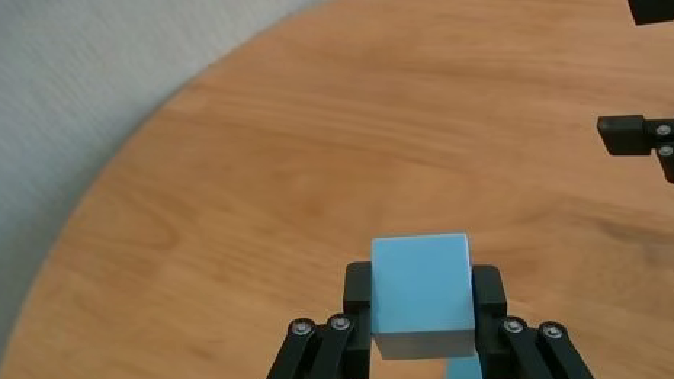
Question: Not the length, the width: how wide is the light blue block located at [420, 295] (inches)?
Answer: Approximately 1.1 in

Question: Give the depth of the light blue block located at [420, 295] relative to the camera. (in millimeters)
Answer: Approximately 162 mm

